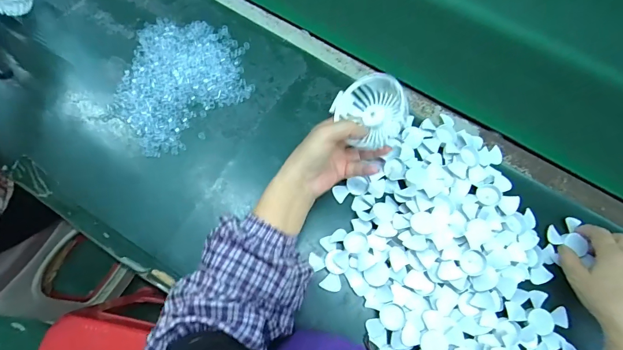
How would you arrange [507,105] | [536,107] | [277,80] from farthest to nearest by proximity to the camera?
1. [507,105]
2. [536,107]
3. [277,80]

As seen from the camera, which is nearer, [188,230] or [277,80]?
[188,230]

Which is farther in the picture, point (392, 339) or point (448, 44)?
point (448, 44)

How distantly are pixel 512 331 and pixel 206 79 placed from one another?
54.7cm

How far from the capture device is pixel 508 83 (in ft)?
3.61

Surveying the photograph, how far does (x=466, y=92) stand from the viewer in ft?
4.30

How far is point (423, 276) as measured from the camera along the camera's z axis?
431 mm

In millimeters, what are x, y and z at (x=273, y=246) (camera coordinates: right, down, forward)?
(-41, 77, 369)

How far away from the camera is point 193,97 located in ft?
1.72

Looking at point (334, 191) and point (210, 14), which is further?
point (210, 14)

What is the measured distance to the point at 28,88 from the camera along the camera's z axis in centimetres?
53.5

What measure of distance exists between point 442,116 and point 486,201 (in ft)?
0.46

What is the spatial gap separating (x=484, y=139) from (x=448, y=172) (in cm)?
9.3

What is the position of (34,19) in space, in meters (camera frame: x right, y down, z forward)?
(-0.472, -0.266, 0.581)

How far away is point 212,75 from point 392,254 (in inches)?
14.82

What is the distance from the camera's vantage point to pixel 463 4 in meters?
1.03

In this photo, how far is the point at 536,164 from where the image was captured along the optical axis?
1.781ft

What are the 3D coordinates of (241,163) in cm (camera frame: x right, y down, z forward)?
(-10.3, -1.8, 50.3)

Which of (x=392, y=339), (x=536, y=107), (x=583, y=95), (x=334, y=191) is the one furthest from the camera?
(x=536, y=107)

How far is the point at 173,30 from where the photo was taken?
56.3 centimetres

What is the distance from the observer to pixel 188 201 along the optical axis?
1.623 ft

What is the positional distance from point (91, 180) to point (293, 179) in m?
0.31

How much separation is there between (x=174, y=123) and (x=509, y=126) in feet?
3.72
